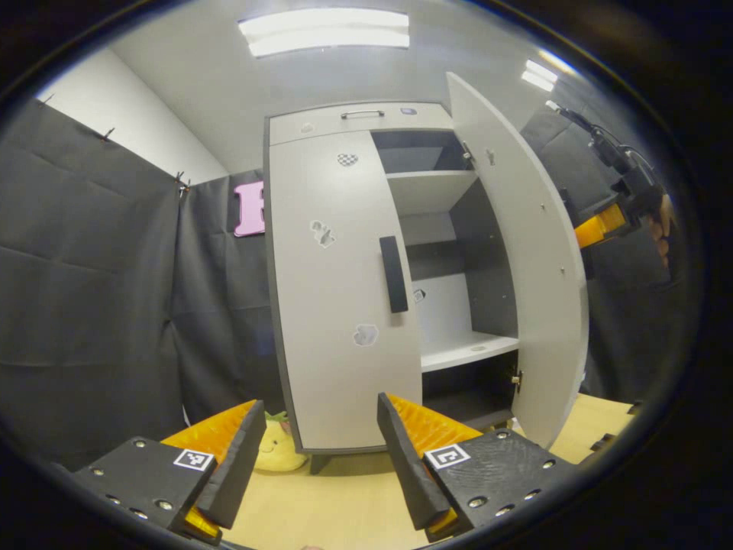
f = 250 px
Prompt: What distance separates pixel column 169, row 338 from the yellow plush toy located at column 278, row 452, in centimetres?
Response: About 74.5 centimetres.

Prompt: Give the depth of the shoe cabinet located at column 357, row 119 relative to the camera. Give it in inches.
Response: About 21.0 inches.

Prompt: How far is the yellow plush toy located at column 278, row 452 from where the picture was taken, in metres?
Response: About 0.412 metres.

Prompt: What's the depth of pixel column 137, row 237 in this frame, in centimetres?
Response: About 66.6 centimetres.

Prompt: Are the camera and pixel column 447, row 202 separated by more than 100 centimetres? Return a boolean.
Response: False

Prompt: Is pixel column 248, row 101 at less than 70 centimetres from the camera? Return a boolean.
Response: False

